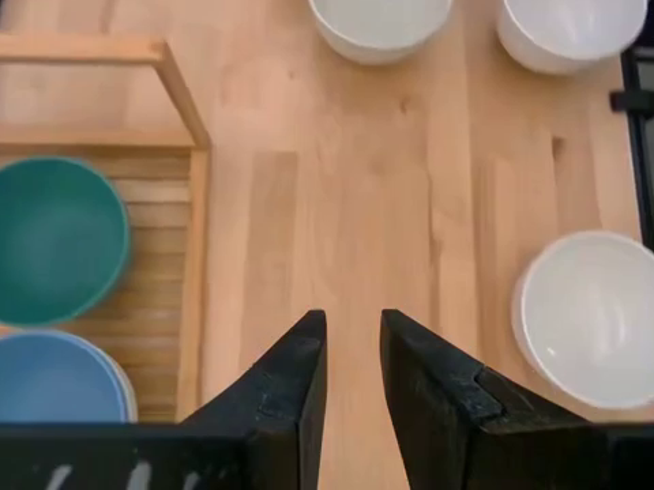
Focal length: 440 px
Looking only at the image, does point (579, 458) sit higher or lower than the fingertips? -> Lower
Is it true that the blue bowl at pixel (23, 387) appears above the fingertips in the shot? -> No
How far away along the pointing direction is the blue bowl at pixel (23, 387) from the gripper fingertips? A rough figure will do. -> 21 cm
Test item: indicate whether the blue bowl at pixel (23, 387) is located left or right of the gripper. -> Left
